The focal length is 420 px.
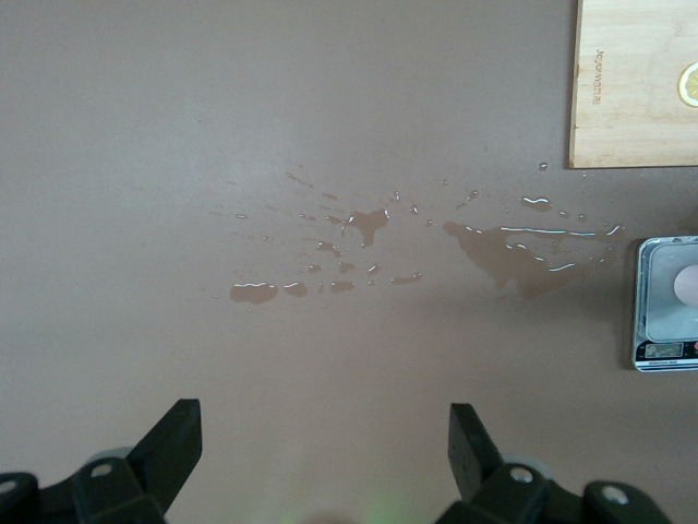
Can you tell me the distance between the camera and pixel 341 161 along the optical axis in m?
0.606

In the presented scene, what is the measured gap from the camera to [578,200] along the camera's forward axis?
610 millimetres

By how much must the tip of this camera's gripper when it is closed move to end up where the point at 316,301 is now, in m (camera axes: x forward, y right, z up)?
(0.480, -0.044, 0.009)

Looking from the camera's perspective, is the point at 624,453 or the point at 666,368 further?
the point at 624,453

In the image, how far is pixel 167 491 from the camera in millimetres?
123

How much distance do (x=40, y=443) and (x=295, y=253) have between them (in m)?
0.533

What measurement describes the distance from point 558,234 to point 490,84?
9.31 inches

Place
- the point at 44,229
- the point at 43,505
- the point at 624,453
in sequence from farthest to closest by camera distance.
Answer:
1. the point at 624,453
2. the point at 44,229
3. the point at 43,505

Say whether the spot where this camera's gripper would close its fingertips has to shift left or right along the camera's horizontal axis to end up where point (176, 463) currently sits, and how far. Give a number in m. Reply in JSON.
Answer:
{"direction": "left", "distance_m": 0.044}

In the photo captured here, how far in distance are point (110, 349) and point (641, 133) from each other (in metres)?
0.851

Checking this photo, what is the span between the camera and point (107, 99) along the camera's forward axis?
59.5 cm

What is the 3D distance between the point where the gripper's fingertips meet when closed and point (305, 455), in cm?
58.4

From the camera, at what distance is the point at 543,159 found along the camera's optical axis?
0.601 m

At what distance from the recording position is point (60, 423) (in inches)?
26.99

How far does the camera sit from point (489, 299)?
63.9cm

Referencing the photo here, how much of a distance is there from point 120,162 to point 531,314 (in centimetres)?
65.1

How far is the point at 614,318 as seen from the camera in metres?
0.641

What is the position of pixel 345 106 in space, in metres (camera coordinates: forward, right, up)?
(0.592, -0.010, 0.225)

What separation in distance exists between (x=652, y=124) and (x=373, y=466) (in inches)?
25.93

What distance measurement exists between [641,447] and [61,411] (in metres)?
0.943

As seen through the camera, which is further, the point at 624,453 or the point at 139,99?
the point at 624,453

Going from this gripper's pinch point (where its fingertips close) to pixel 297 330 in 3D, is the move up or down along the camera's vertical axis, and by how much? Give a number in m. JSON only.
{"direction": "down", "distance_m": 0.036}

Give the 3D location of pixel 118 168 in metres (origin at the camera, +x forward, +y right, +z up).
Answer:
(0.612, -0.341, 0.143)

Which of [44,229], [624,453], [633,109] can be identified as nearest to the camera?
[633,109]

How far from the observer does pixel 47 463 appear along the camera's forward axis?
2.291 feet

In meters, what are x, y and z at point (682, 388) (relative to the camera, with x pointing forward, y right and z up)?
(0.659, 0.518, -0.191)

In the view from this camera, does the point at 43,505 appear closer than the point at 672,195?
Yes
